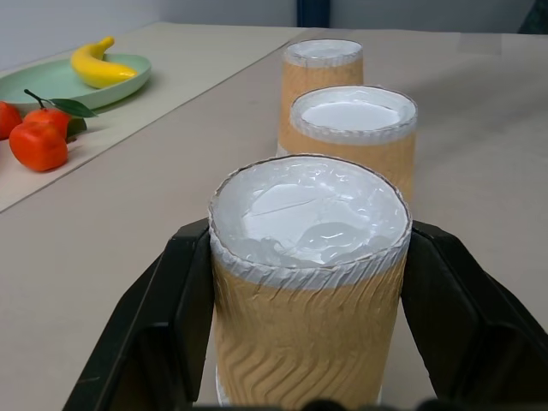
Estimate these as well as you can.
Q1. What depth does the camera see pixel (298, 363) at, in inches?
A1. Approx. 3.1 in.

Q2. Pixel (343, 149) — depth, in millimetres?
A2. Approx. 129 mm.

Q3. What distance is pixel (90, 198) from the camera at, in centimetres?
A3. Approx. 24.7 cm.

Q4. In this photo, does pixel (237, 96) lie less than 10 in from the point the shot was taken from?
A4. No.

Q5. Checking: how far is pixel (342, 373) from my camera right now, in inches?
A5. Approx. 3.3 in.

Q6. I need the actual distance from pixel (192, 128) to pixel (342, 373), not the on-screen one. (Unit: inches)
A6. Approx. 11.6 in.

